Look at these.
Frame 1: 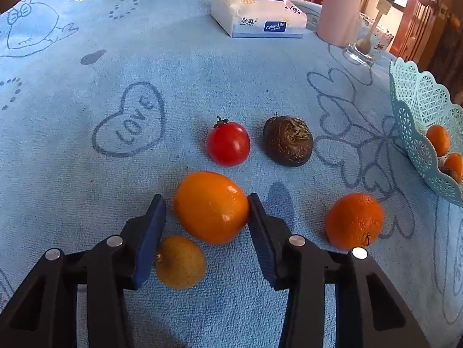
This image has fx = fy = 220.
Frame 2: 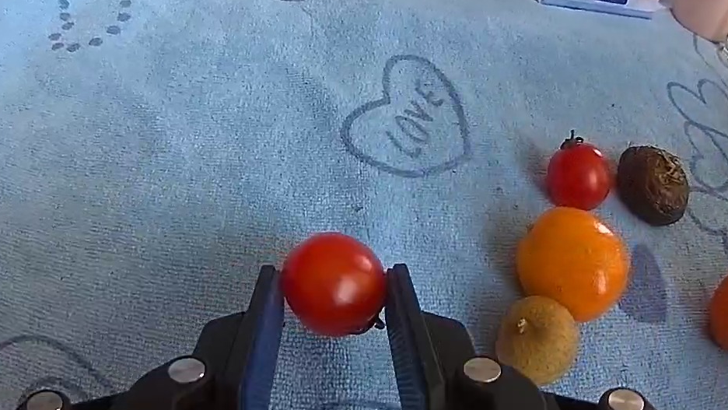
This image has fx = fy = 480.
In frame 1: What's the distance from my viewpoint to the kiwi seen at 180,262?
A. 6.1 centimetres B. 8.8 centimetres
B

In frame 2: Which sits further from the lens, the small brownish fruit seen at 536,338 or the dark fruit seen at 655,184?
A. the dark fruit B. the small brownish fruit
A

